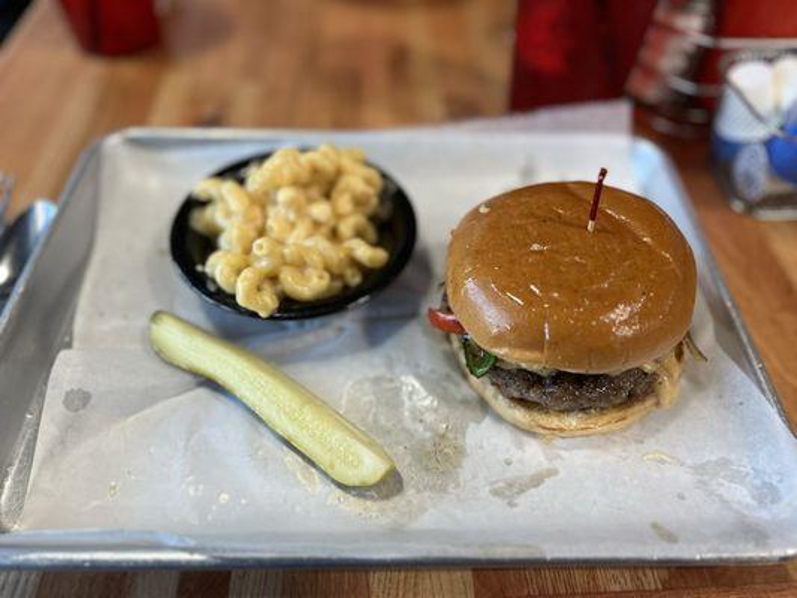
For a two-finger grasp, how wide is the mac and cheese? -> Approximately 93 millimeters.
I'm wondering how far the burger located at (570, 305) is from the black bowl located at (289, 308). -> Approximately 133 millimeters.
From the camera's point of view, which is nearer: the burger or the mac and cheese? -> The burger.
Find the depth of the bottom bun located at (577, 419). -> Approximately 465 millimeters.
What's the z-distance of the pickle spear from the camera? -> Approximately 470 millimeters.
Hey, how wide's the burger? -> Approximately 112 millimeters.
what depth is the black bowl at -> Approximately 495 millimeters.
